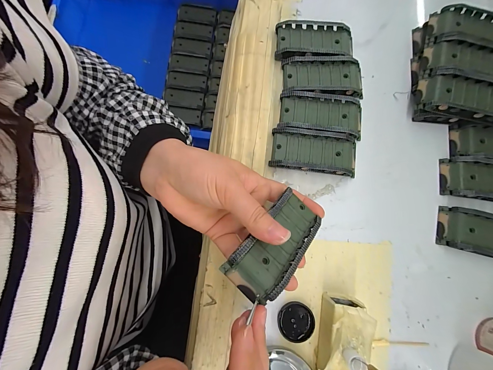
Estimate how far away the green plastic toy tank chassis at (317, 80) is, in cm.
26.5
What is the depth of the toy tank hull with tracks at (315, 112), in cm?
25.6
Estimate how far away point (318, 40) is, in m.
0.27
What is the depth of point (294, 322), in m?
0.22
